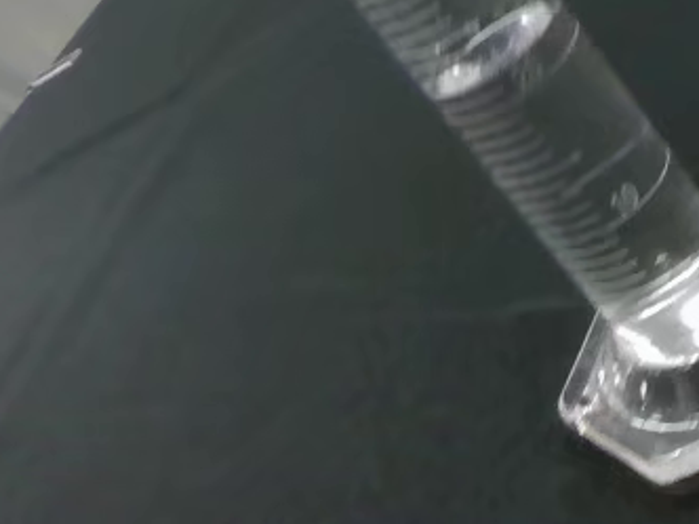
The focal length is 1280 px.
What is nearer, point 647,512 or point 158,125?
point 647,512

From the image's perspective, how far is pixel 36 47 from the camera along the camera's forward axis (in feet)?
7.136

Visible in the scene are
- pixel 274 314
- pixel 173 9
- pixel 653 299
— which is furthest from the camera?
pixel 173 9

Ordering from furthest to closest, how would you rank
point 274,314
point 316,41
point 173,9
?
point 173,9 → point 316,41 → point 274,314

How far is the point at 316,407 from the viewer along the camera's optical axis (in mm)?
313

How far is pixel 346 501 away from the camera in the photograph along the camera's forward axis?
0.277m

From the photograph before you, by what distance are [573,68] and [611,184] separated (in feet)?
0.066

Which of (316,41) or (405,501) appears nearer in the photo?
(405,501)

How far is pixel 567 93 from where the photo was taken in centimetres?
19.6

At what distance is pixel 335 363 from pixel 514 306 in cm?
5.4

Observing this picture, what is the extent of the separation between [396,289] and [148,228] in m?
0.183

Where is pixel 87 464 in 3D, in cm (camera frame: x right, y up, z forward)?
(-7.6, -5.8, 37.4)

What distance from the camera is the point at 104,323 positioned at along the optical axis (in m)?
0.446

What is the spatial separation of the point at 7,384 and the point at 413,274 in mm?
199

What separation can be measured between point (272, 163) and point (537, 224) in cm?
24.9

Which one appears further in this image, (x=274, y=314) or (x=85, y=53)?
(x=85, y=53)

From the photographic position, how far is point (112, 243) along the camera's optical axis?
50.4cm

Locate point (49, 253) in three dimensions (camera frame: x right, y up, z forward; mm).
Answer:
(-127, 4, 546)

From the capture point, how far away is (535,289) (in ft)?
0.945

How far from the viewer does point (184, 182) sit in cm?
50.2

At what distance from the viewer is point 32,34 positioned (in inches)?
84.65

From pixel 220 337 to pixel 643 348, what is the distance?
177 millimetres

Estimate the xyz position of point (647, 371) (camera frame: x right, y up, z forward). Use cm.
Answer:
(5.2, -1.9, 22.7)
